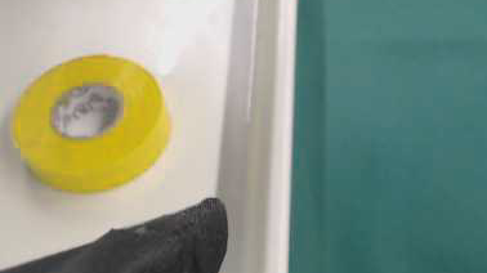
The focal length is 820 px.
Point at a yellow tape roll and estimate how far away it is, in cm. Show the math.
Location: (92, 121)
Opposite edges: (19, 148), (163, 100)
Apparent span = √((163 − 19)² + (148 − 100)²) = 152 px
Physical span ≈ 7.3 cm
Distance = focal length × physical span ÷ apparent span = 820 × 7.3 ÷ 152 = 39.4 cm
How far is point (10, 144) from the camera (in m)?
0.42
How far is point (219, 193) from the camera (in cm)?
40.4
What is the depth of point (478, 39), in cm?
45.7
